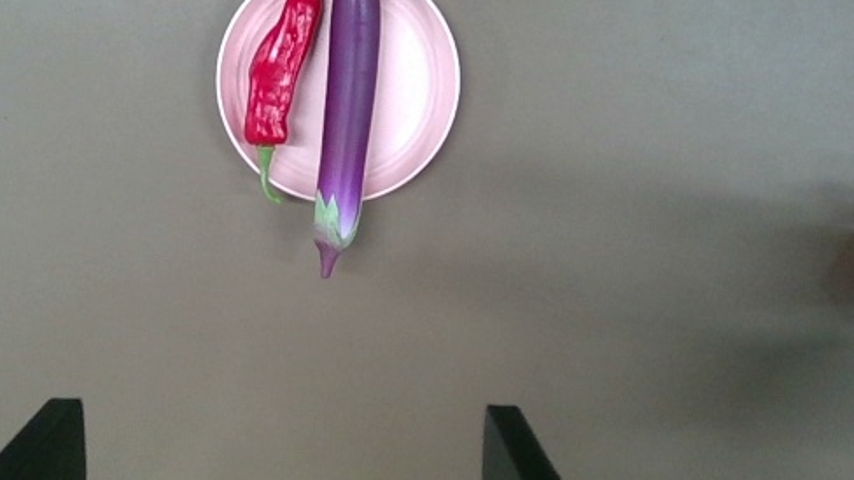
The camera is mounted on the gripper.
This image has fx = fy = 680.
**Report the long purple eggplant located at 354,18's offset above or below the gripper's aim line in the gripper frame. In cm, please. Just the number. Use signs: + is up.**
+16.0

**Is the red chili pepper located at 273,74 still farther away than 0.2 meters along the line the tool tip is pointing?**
yes

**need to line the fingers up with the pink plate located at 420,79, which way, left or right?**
right

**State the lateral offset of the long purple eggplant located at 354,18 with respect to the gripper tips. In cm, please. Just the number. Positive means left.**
-3.0

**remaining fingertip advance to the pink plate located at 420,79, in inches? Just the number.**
16.1

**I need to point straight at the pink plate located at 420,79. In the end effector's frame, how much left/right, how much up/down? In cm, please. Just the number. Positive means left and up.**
[-8.7, +11.6]

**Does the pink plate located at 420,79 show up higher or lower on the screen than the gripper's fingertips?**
higher

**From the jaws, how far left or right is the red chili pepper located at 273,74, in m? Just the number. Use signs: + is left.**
+0.033

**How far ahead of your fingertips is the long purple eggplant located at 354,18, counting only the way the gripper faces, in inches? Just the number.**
14.5

